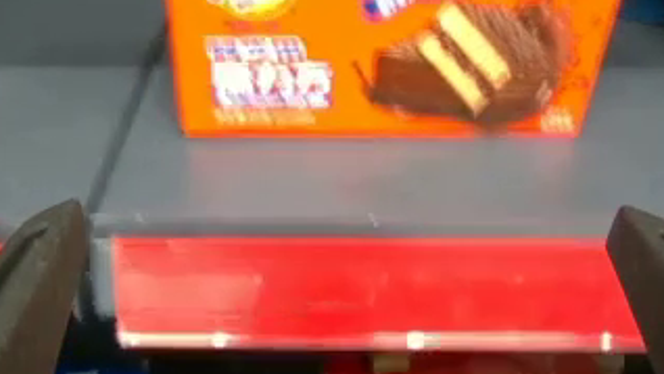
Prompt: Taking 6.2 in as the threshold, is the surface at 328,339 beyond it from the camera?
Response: yes

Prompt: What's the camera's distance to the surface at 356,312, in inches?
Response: 9.8 in

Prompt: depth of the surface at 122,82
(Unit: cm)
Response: 34.1 cm

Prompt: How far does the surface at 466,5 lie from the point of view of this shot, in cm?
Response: 26.8 cm

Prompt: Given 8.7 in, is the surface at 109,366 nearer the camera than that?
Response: no

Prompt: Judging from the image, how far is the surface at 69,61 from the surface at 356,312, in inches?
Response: 8.5 in

